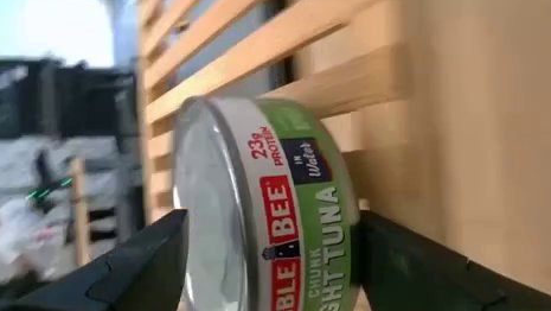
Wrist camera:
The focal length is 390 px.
Which is nearer in depth, the point at column 199, row 48 or the silver-topped tuna tin at column 255, row 226? Tell me briefly.
Closer: the silver-topped tuna tin at column 255, row 226

How far into the scene is the point at column 42, row 109, counting from the camera? A rough figure will do. Tell me briefly.
Approximately 2.5 metres.

How far would I have to move to get from the silver-topped tuna tin at column 255, row 226 to the point at column 533, row 162 in a straight line? A rough figure will do. Tell me briefly.
Estimated: 0.2 metres.

Say the depth of the point at column 43, row 242. A rough figure will do. Tell me briefly.
Its depth is about 2.6 metres.

Which of the point at column 392, row 209 and the point at column 52, row 48 is at the greater distance from the camera? Tell me briefly.
The point at column 52, row 48 is farther.

